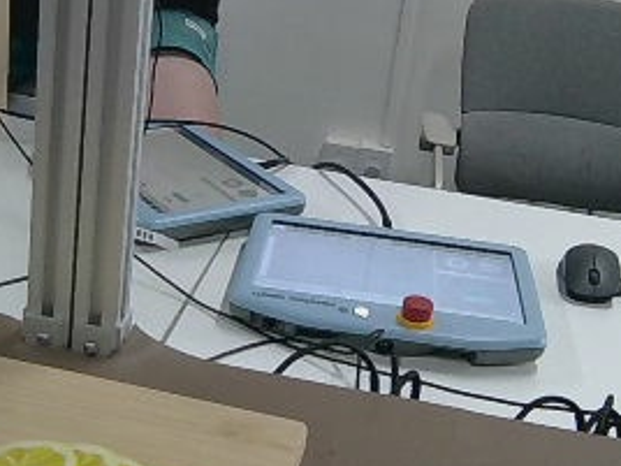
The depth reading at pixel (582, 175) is 2.2 m.
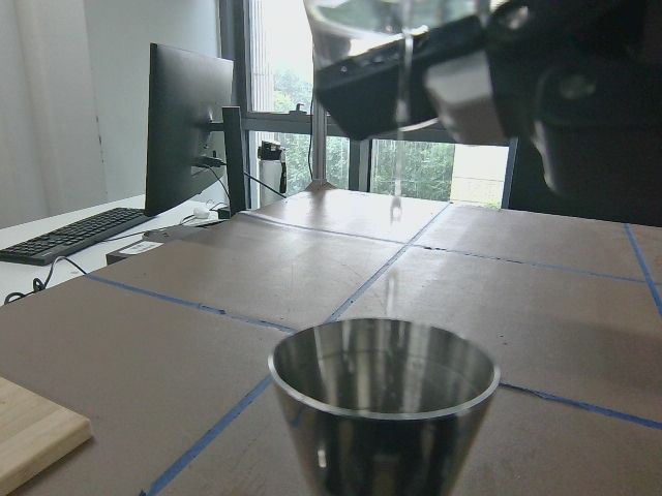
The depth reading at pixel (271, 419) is 0.4 m.
